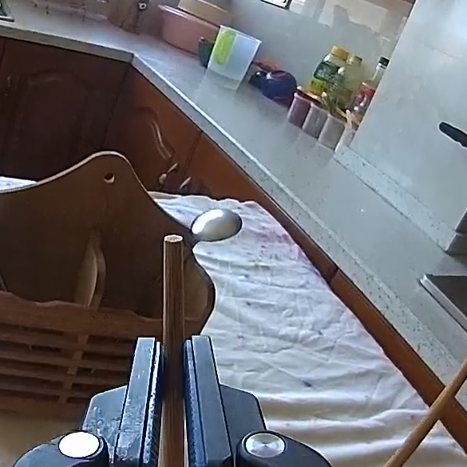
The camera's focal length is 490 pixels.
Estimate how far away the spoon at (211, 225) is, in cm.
33.3
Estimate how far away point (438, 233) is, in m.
0.839
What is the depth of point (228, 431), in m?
0.091
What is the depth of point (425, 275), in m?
0.642
